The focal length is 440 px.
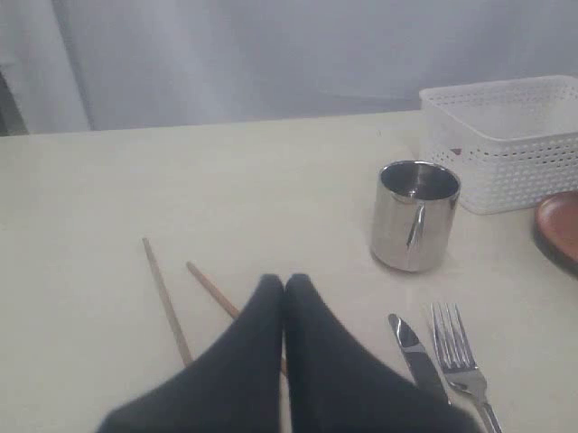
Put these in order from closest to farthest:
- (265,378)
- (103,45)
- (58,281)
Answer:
1. (265,378)
2. (58,281)
3. (103,45)

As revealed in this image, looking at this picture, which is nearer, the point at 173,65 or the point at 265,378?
the point at 265,378

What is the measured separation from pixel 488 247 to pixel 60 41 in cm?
72.0

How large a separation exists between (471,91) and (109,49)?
57.7 cm

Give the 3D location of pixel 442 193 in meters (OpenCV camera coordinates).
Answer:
(0.134, -0.003, 0.387)

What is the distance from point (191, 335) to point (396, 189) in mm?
215

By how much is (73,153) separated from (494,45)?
72.3 cm

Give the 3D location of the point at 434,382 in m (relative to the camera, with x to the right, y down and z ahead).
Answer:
(0.100, 0.125, 0.303)

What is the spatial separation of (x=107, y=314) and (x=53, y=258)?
0.328 feet

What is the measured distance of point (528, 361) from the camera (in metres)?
0.317

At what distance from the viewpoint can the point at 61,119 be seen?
828mm

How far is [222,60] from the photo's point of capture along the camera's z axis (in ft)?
2.557

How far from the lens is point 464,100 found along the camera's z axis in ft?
1.915

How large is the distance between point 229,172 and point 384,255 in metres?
0.231

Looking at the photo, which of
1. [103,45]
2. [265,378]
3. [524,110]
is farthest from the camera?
[103,45]

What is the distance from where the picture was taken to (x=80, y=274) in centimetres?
39.5

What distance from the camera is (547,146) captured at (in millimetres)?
441

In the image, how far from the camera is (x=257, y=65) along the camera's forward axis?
31.10 inches

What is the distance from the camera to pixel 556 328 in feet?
1.122

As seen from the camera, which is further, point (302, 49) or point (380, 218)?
point (302, 49)

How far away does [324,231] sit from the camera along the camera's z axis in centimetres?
44.6

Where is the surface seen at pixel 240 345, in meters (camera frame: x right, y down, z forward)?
(-0.008, 0.026, 0.079)
